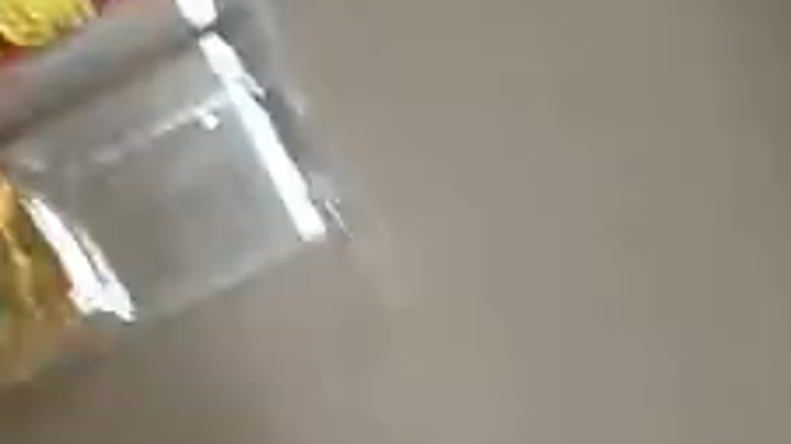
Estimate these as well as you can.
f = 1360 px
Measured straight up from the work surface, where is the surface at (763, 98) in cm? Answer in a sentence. It's 0.0 cm up.
